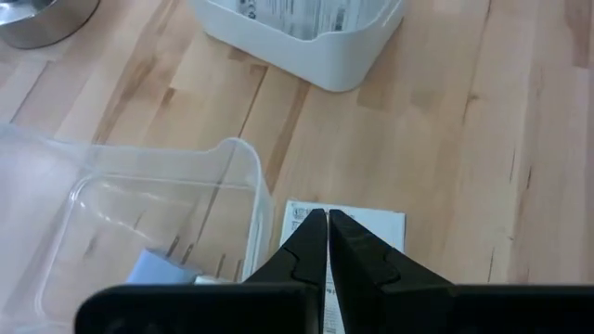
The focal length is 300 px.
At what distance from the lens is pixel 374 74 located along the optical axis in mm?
268

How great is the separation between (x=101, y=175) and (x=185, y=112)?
0.092 m

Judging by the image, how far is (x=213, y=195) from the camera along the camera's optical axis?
0.248m

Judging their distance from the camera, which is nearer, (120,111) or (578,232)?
(578,232)

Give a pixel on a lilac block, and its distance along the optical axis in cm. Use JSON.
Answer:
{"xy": [159, 269], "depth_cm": 20.2}

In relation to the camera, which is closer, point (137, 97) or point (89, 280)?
point (89, 280)

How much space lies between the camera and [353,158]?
9.67 inches

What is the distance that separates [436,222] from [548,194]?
0.085 metres

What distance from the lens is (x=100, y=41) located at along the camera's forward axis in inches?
12.42

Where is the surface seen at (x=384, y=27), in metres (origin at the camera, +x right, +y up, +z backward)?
(0.065, 0.110, -0.230)

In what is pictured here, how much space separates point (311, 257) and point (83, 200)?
26.9cm

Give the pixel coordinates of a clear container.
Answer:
(139, 223)

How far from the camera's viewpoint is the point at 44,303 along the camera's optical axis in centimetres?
23.3

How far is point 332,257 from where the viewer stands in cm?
9.1

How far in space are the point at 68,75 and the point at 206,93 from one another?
0.507 ft

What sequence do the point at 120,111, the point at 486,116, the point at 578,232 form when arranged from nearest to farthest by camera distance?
1. the point at 578,232
2. the point at 486,116
3. the point at 120,111

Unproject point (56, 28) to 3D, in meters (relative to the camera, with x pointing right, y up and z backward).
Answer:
(-0.257, 0.149, -0.313)

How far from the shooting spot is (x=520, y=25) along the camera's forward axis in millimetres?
270

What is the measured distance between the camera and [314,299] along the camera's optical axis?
0.113 ft
